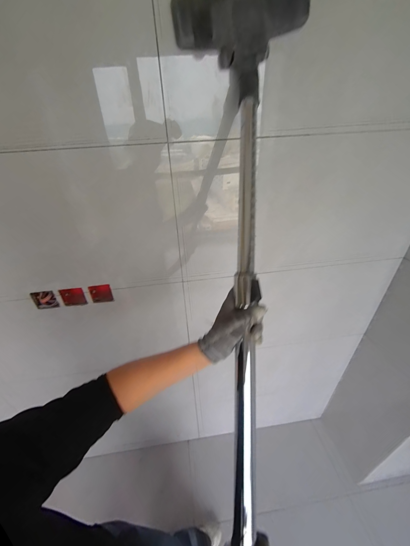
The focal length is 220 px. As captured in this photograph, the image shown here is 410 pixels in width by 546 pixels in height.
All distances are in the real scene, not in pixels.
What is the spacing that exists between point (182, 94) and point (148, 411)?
1649 mm

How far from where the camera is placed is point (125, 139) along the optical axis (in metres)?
0.504

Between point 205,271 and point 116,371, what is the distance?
0.414m

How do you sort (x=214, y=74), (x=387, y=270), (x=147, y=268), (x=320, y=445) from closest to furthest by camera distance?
(x=214, y=74) < (x=147, y=268) < (x=387, y=270) < (x=320, y=445)

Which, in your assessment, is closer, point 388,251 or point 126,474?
point 388,251

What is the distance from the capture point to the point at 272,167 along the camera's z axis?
2.004 feet

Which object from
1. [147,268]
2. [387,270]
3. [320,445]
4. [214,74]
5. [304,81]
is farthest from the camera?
[320,445]

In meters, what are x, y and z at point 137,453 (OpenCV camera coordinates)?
(-0.426, 1.125, 1.408)

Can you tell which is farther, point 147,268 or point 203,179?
point 147,268

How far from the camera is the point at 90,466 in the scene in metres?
1.346

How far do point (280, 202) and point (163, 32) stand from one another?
1.549ft

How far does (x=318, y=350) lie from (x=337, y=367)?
0.785 feet

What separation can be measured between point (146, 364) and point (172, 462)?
4.442 feet

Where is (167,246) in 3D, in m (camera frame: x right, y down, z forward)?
(-0.122, -0.088, 0.714)

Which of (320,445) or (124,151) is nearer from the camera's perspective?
(124,151)

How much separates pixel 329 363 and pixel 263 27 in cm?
131.2

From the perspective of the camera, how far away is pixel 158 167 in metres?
0.567

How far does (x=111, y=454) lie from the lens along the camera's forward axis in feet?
4.530

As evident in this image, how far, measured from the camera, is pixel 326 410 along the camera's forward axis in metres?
1.369

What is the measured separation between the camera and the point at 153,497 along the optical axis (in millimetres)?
1254

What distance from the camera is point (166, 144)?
1.729ft

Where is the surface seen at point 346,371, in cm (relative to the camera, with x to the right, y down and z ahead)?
(75.4, 52.6, 122.4)

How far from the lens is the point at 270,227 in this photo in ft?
2.363
